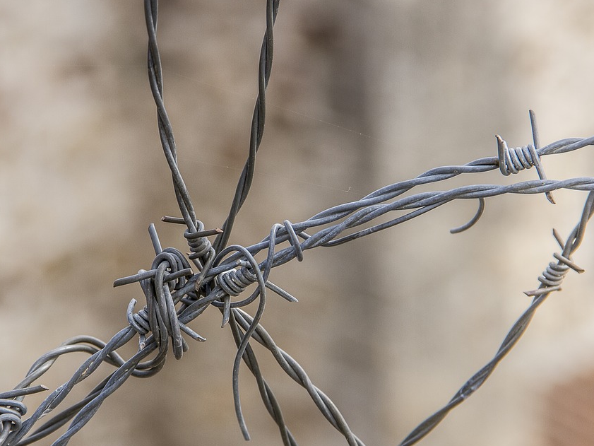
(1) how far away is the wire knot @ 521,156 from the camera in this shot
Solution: Approx. 277 millimeters
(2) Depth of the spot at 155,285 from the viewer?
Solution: Approx. 268 millimeters
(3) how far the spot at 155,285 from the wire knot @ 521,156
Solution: Approx. 122 millimeters
